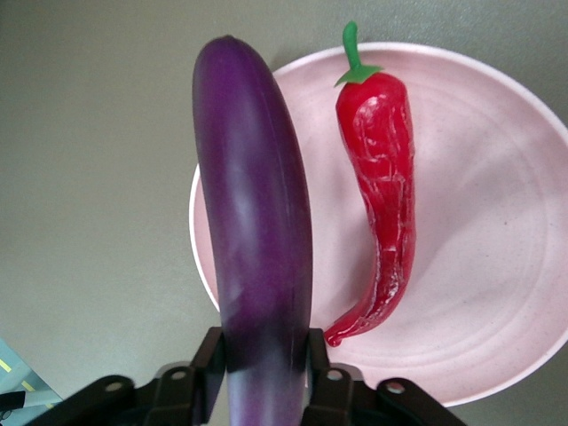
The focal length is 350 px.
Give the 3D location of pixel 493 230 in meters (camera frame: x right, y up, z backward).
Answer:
(0.101, -0.007, -0.166)

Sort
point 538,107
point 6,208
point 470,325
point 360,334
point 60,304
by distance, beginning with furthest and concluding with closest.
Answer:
1. point 60,304
2. point 6,208
3. point 360,334
4. point 470,325
5. point 538,107

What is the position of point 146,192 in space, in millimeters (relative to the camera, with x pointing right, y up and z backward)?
(-97, 17, -239)

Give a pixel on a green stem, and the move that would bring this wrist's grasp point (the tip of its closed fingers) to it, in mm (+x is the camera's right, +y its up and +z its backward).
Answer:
(352, 55), offset (37, 129, 23)

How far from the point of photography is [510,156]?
0.489ft

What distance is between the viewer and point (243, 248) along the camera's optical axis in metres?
0.122

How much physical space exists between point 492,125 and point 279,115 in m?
0.096

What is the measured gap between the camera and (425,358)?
7.87 inches

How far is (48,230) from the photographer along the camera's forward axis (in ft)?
0.944

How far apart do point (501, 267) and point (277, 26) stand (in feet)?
0.545

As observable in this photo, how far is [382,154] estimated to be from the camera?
0.154 metres

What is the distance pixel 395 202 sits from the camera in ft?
0.536

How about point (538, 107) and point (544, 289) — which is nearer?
point (538, 107)

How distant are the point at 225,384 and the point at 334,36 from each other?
263mm

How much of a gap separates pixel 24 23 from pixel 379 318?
291 mm

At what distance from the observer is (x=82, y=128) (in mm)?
238

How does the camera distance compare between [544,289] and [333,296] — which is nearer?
[544,289]

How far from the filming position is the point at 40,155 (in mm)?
261
